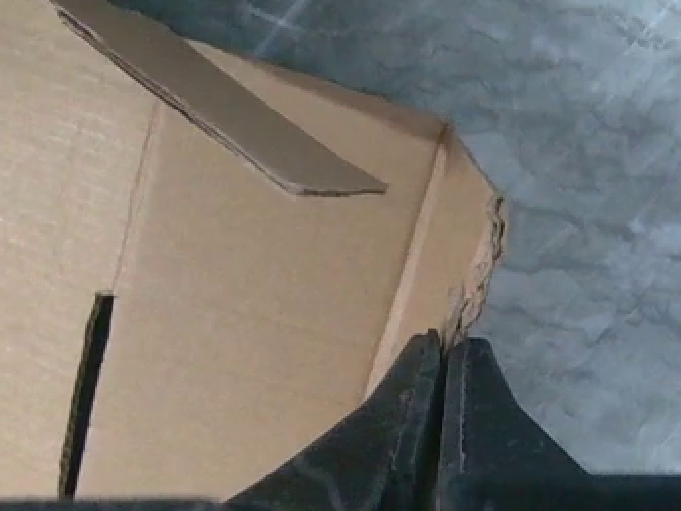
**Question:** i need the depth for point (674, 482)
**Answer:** It's 3.2 centimetres away.

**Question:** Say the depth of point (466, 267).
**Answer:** It's roughly 18.3 centimetres from the lens.

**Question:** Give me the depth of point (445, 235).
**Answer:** The camera is 18.5 centimetres from point (445, 235).

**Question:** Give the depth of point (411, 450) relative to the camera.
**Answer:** 9.3 centimetres from the camera.

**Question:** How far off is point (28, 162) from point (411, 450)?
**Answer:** That's roughly 15.4 centimetres.

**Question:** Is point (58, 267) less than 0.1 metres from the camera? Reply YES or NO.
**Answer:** NO

